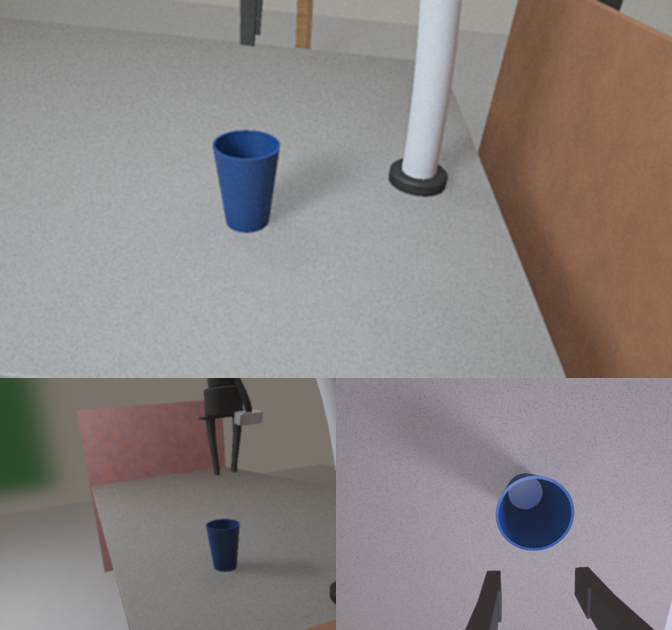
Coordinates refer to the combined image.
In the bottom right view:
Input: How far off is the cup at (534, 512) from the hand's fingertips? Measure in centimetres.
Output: 20.9 cm
